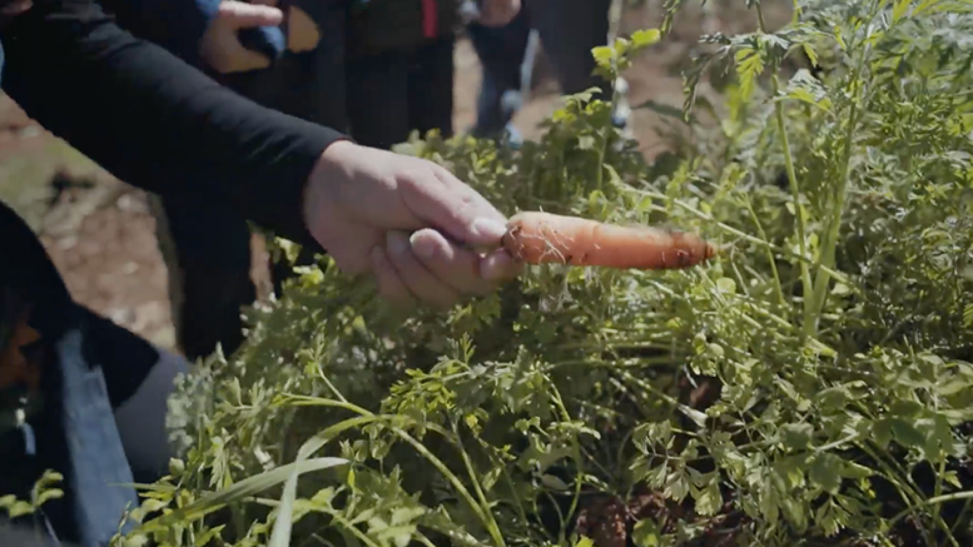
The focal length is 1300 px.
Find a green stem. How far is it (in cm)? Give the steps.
Location: (833, 220)
Opposite edges: (810, 334), (868, 48)
Apparent size = √((868 - 810)² + (334 - 48)²) = 292 px
True size ≈ 18.1 cm
Depth = focal length · true size / apparent size = 1300 · 18.1 / 292 = 80.6 cm
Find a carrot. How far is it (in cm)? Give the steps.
Location: (600, 242)
Opposite edges: (505, 235), (715, 252)
Apparent size = √((715 - 505)² + (252 - 235)²) = 211 px
True size ≈ 12.8 cm
Depth = focal length · true size / apparent size = 1300 · 12.8 / 211 = 78.9 cm
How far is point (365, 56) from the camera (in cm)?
99.0
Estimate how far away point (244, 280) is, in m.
1.092
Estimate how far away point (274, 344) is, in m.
0.856
